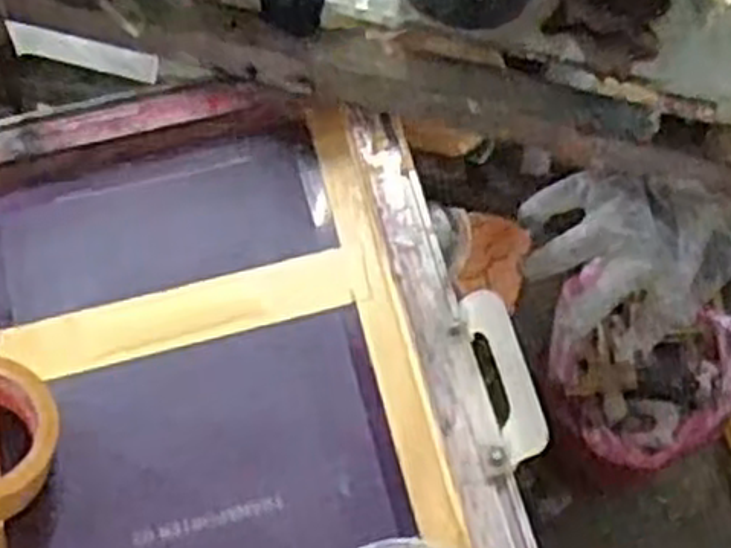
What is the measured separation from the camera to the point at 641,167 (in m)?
0.756

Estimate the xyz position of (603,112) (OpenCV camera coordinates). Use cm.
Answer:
(16.9, -11.5, 74.9)

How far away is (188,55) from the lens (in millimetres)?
800

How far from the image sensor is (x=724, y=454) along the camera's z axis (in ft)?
4.611

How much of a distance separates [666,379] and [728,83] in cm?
53.0

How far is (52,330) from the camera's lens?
0.785 meters

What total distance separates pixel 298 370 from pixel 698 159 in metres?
0.321

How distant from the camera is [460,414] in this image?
0.712m

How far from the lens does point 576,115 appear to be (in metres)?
0.756

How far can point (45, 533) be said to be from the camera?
71.6cm

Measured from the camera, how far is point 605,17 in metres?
0.733

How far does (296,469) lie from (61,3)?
0.378m

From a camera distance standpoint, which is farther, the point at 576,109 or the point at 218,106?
the point at 218,106

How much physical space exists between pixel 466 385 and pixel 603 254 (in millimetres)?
154

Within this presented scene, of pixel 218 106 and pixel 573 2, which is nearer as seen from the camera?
pixel 573 2

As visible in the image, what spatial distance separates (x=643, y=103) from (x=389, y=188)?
0.192 metres

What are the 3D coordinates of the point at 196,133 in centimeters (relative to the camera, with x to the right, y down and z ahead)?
(-12.8, -10.7, 82.7)

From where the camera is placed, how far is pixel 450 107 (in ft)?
2.567

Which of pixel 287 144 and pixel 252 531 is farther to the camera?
pixel 287 144

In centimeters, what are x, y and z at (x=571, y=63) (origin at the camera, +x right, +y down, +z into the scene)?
(14.4, -14.7, 73.7)

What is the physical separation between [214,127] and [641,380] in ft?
2.014
